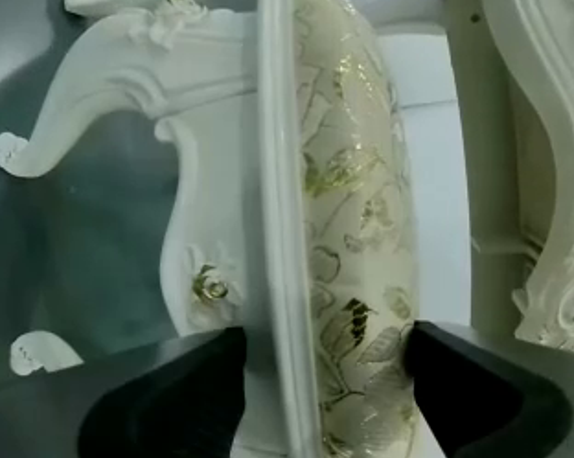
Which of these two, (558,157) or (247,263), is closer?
(247,263)

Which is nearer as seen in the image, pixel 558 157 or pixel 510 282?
pixel 558 157

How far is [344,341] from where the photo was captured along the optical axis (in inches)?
3.10

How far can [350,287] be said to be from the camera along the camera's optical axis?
0.257 ft

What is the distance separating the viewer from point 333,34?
74mm

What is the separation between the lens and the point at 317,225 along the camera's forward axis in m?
0.080

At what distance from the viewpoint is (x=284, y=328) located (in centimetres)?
8.1

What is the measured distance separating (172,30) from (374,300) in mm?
118

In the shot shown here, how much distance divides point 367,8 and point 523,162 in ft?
1.357

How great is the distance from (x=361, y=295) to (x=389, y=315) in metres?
0.012

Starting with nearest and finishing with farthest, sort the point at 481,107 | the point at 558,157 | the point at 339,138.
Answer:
the point at 339,138
the point at 558,157
the point at 481,107

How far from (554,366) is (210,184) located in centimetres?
10.9

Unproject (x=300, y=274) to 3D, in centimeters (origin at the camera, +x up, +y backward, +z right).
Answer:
(-1.3, -8.0, 0.4)

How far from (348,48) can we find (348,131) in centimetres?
2.8

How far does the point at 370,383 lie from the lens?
0.260 ft

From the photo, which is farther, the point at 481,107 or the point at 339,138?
the point at 481,107

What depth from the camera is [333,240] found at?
0.079m

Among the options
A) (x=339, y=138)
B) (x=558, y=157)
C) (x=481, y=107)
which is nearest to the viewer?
(x=339, y=138)

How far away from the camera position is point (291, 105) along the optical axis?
78mm

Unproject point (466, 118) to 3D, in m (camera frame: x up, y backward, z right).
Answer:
(0.193, -0.402, 0.313)

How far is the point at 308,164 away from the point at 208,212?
0.129 ft

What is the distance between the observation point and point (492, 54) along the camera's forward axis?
1.082ft

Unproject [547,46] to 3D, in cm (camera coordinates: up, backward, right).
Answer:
(11.3, -10.5, 16.0)
